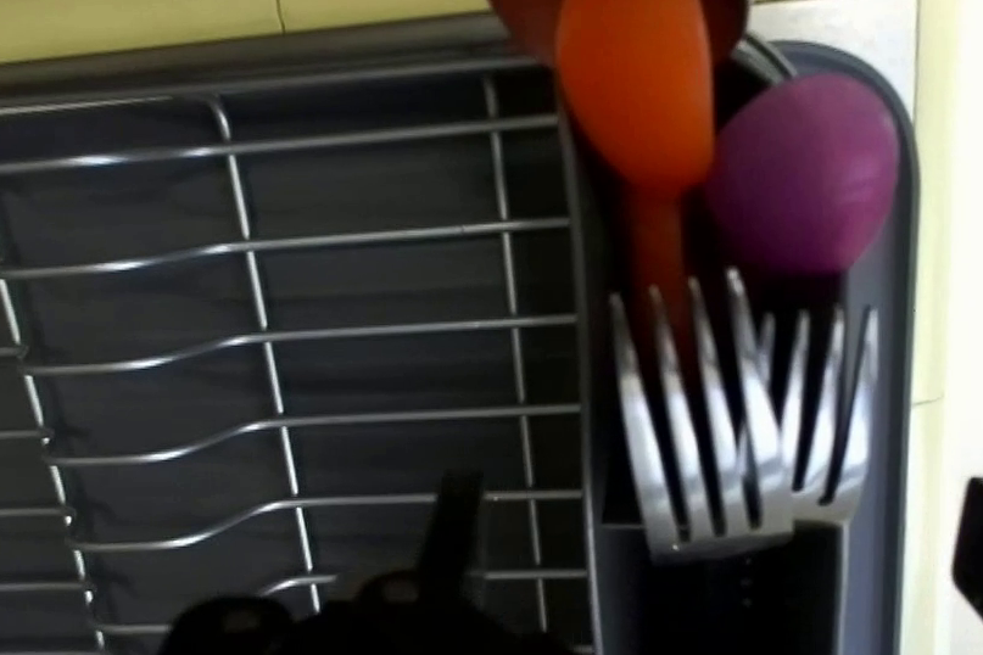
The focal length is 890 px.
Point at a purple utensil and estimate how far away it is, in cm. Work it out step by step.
Position in the image: (803, 172)
Opposite edges: (708, 175), (898, 175)
Apparent size = 898 − 708 = 190 px
Physical size ≈ 3.2 cm
Depth = focal length × physical size ÷ apparent size = 890 × 3.2 ÷ 190 = 15.0 cm
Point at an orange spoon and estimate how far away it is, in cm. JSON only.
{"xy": [638, 87], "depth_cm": 14.8}
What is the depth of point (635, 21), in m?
0.141
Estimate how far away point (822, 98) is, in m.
0.140
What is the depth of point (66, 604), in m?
0.349
